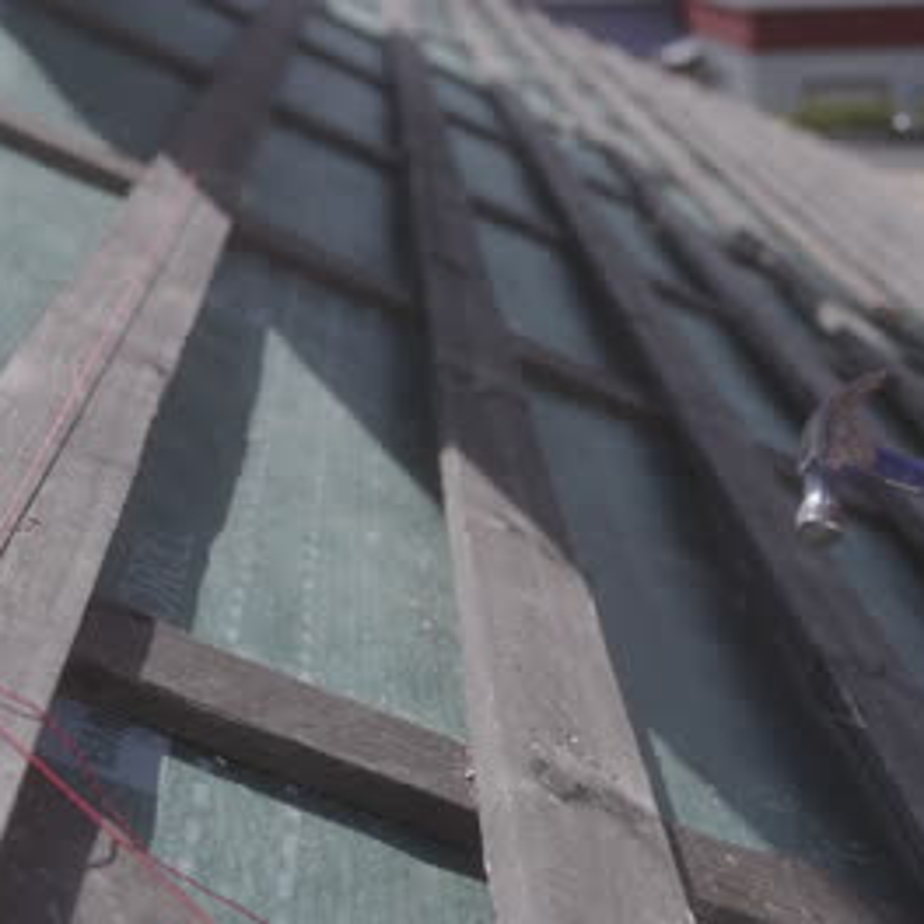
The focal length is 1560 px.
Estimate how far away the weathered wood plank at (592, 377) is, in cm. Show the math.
Endpoints: (510, 347), (661, 416)
Physical size: about 34.9 cm
Apparent size = sqrt((661 - 510)^2 + (416 - 347)^2) = 166 px
Distance = focal length * physical size / apparent size = 1560 * 34.9 / 166 = 328.0 cm
